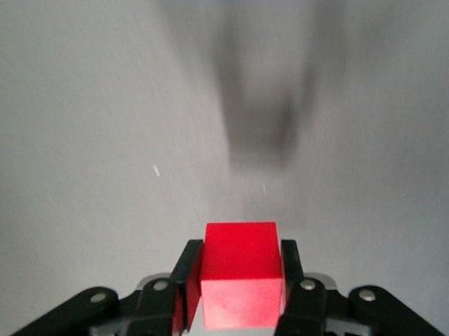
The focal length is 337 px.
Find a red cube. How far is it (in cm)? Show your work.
Pixel: (241, 277)
Edges: (241, 222), (243, 327)
Apparent span = √((243 - 241)² + (327 - 222)²) = 105 px
Physical span ≈ 4.5 cm
Depth = focal length · physical span / apparent span = 337 · 4.5 / 105 = 14.4 cm
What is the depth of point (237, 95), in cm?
17.9
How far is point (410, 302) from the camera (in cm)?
27.2
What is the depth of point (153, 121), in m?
0.186
